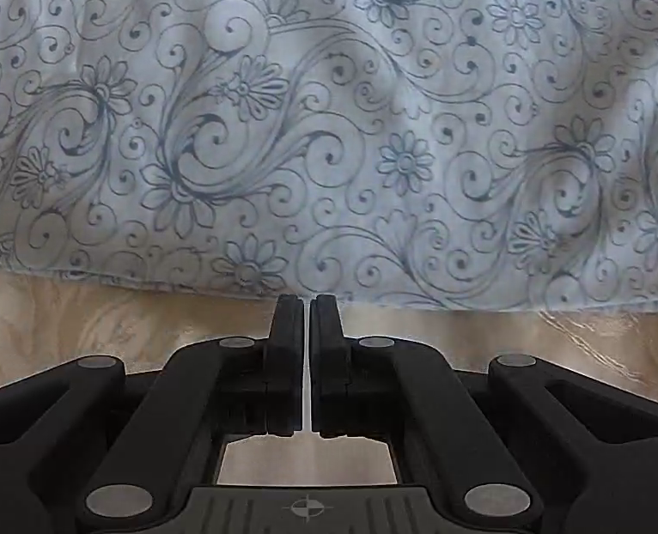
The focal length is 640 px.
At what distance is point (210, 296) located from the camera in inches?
6.96

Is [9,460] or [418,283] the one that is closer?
[9,460]

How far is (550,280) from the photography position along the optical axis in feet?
0.586

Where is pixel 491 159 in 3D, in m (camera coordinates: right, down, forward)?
(0.048, -0.031, 0.182)

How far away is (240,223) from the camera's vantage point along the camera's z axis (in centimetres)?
17.5

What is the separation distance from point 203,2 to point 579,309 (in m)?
0.146

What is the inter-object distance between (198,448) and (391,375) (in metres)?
0.036

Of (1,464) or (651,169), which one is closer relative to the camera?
(1,464)

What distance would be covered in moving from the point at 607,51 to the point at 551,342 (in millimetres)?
97

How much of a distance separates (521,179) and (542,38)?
1.94 inches

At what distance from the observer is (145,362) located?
17.3 centimetres

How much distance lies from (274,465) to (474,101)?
0.398 ft

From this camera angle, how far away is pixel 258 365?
105mm

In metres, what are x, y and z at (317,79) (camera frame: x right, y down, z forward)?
(-0.003, -0.054, 0.180)

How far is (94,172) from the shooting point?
6.86 inches

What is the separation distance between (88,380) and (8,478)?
2.6 centimetres

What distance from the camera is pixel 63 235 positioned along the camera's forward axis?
0.172 m

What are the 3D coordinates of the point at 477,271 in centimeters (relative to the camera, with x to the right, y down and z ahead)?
(4.2, 0.2, 17.8)

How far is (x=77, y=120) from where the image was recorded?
0.175m

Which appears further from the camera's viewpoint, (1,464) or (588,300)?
(588,300)

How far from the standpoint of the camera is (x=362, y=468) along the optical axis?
180 millimetres
